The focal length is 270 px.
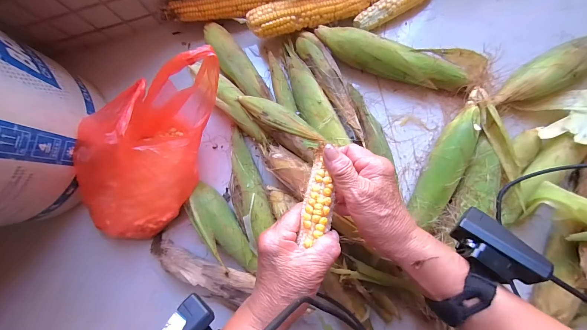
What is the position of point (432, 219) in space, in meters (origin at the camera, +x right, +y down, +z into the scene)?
(0.197, 0.078, 0.382)

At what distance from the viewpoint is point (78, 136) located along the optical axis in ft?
1.292

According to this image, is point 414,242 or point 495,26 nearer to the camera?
point 414,242

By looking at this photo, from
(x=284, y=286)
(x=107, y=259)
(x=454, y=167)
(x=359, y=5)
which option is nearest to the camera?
(x=284, y=286)

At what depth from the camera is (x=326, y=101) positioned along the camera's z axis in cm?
40.9

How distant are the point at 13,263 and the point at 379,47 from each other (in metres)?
0.766

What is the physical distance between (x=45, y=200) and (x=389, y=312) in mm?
532

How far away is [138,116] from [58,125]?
0.378 ft

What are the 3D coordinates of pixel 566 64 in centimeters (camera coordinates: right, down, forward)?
(38.7, -14.2, 38.0)

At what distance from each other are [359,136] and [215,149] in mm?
242

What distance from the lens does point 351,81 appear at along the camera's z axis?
458 mm

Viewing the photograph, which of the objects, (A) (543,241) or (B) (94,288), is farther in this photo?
(B) (94,288)

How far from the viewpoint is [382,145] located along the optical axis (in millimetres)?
403

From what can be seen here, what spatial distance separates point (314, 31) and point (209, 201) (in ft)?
1.027

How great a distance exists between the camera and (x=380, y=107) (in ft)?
1.468

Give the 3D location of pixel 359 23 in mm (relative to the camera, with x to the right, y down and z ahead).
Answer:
(108, -232, 440)

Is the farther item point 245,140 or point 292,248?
point 245,140

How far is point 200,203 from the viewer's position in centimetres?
39.6

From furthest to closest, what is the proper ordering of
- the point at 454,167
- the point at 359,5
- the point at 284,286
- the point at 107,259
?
the point at 107,259, the point at 359,5, the point at 454,167, the point at 284,286

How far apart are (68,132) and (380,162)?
0.434m

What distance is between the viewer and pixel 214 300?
1.385 ft

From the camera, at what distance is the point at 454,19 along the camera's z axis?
45.2 cm

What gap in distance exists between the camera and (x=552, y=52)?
39.3 cm
